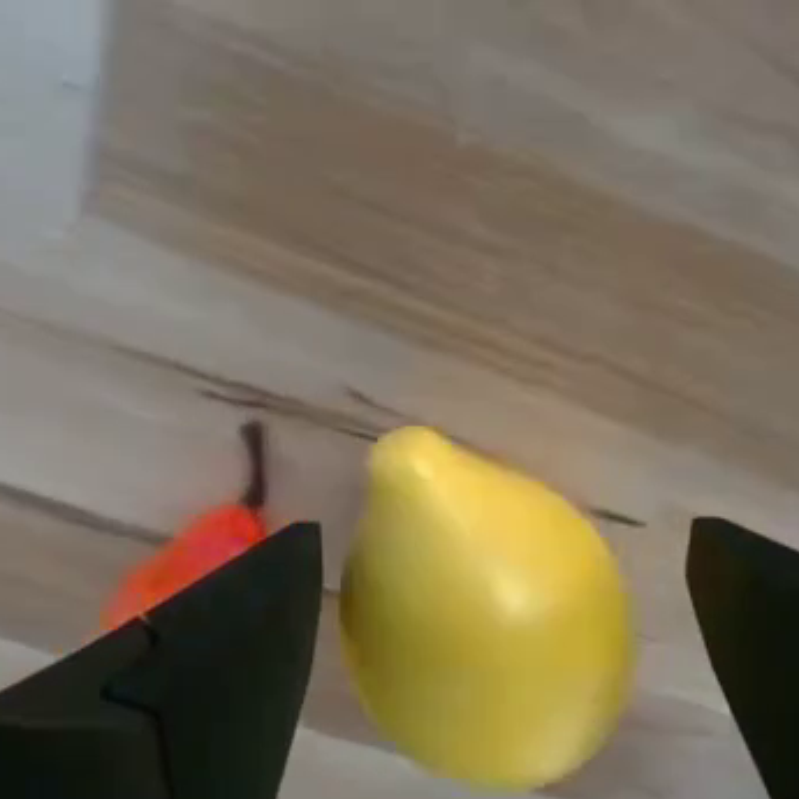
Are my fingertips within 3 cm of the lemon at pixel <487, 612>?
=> yes
